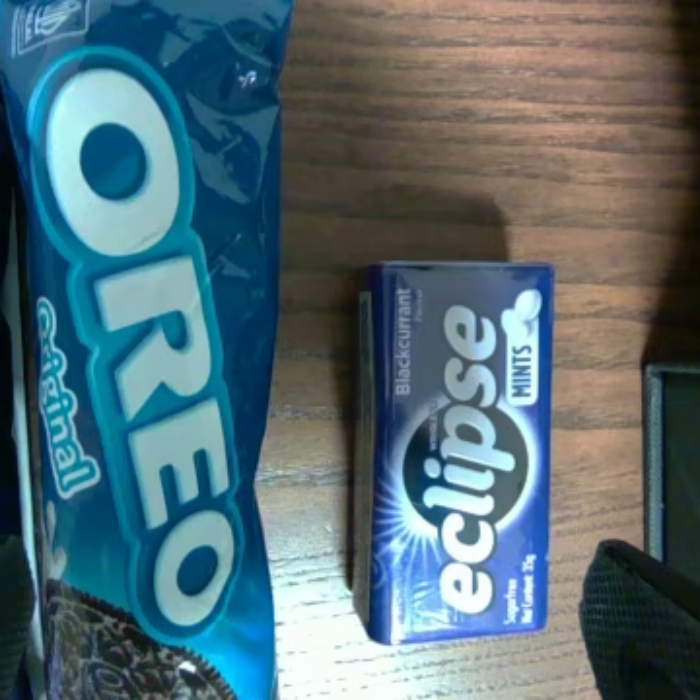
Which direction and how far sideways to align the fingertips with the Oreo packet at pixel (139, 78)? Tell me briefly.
Should be 1.0 inches left.
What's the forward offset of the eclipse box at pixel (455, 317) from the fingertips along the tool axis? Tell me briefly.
Estimated 1.7 inches.
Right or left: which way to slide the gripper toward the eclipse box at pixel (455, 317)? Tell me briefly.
Right, I think.
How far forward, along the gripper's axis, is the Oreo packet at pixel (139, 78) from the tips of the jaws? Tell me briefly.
Approximately 1.4 inches.
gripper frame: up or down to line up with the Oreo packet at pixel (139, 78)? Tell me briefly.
It's up in the gripper's frame.
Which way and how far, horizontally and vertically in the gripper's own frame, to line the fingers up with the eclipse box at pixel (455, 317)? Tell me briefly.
The gripper should go 1.2 inches right and 0.9 inches up.
